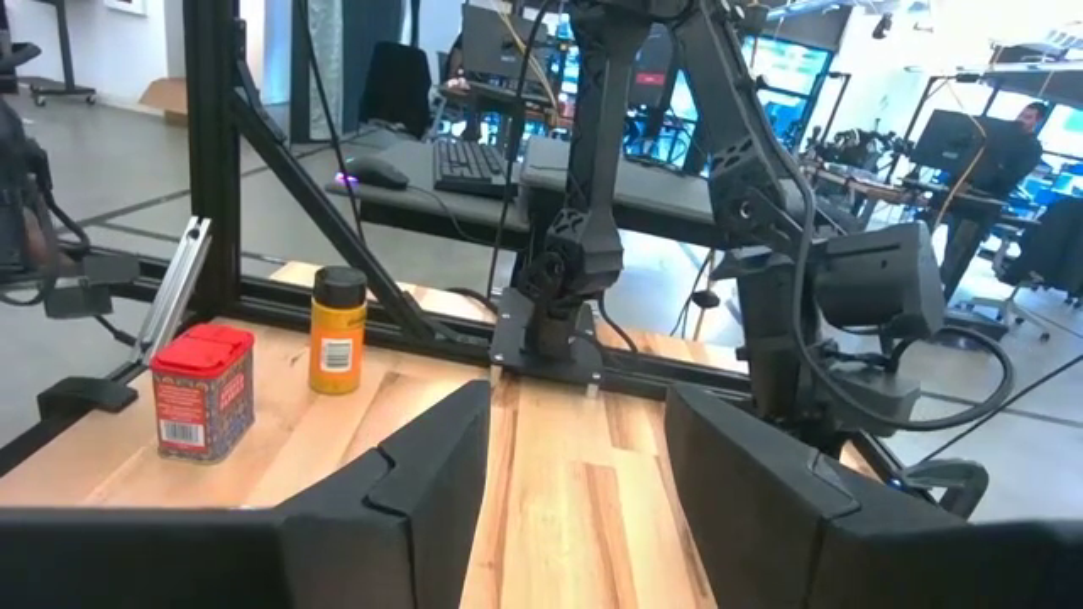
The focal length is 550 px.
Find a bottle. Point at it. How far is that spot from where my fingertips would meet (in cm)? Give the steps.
Where the fingertips would meet: pixel (591, 401), depth ≈ 10.9 cm
Bottle: pixel (340, 288), depth ≈ 47.1 cm
Forward = object depth - fingertip depth = 47.1 - 10.9 = 36.2 cm
Right of the fingertips ≈ -18.0 cm
Down from the fingertips ≈ -3.6 cm
Distance = √(forward² + right² + down²) = √(36.2² + (-18.0)² + (-3.6)²) = 40.6 cm
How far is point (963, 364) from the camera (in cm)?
344.6
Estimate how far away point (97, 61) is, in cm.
462.0
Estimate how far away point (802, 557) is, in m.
0.061
